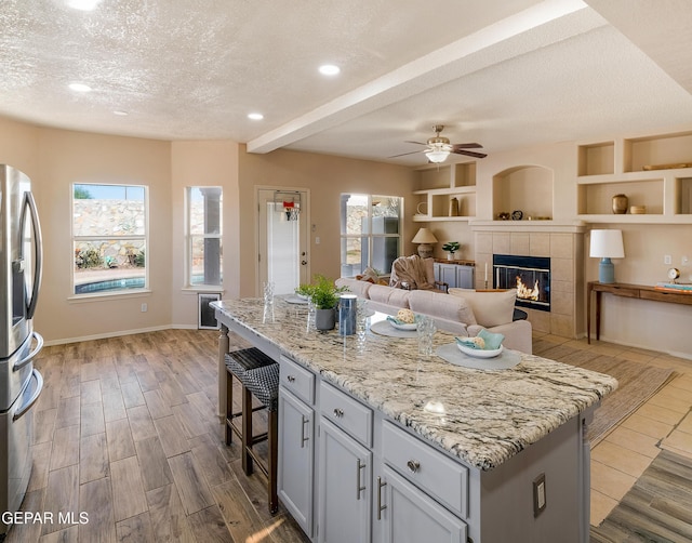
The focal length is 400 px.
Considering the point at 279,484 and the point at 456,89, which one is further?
the point at 456,89

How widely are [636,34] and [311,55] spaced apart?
2.01 meters

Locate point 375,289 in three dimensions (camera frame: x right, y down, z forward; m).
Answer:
(0.32, 0.19, 4.33)

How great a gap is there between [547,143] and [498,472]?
5983 millimetres

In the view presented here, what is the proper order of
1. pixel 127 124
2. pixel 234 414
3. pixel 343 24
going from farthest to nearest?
pixel 127 124 → pixel 234 414 → pixel 343 24

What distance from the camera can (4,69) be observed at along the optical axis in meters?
3.26

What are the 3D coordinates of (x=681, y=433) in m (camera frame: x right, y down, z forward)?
(2.58, 1.24, 3.04)

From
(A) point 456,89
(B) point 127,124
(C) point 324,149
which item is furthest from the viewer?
(C) point 324,149

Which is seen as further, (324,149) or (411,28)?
(324,149)

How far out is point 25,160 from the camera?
4.84 m

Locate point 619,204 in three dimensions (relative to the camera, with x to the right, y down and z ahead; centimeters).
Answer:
(371, -90, 539)

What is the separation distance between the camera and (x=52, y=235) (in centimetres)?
520

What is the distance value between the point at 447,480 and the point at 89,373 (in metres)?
4.37

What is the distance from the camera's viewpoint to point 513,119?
15.2 ft

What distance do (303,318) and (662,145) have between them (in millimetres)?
5520

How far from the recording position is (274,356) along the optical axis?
218cm

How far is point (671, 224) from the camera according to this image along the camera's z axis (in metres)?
5.04

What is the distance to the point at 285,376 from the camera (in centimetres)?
201

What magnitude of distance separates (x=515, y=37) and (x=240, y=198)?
4412 mm

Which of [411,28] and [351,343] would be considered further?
[411,28]

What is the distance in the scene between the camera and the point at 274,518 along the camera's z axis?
6.95 ft

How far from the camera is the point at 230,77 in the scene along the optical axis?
3387 millimetres

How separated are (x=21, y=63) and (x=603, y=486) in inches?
202
